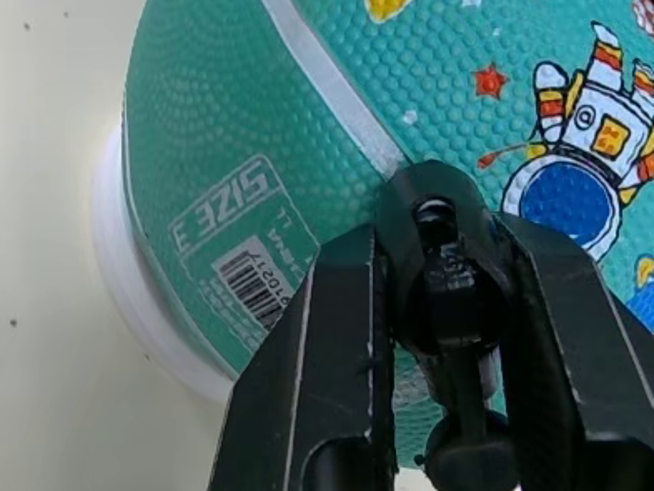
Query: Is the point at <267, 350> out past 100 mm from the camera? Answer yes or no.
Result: No.
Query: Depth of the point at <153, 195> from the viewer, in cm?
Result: Its depth is about 14.0 cm.
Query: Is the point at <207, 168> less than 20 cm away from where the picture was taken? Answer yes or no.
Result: Yes.
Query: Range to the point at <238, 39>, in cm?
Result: Looks like 11.6 cm.
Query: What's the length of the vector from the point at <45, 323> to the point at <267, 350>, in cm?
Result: roughly 11.3 cm
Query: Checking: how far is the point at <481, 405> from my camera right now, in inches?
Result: Estimated at 3.3 in.
